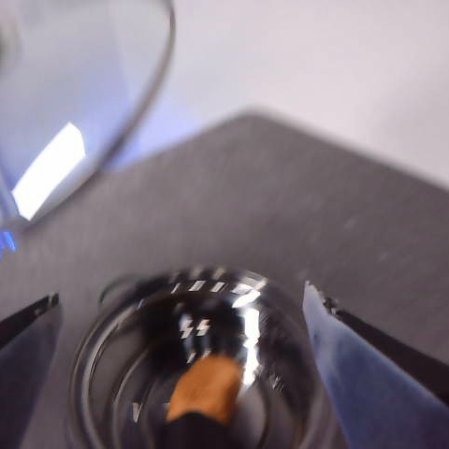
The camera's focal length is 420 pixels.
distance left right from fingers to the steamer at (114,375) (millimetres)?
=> Left by 76 mm
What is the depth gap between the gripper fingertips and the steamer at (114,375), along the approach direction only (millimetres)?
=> About 246 mm
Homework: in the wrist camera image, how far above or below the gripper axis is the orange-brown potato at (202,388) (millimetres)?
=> Down by 227 mm
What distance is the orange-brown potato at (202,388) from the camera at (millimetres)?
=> About 412 mm
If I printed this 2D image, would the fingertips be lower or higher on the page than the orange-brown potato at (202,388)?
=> Higher
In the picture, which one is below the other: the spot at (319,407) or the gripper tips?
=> The spot at (319,407)
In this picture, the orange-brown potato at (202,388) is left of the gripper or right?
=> Right
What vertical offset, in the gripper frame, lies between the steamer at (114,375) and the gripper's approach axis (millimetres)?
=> Down by 242 mm
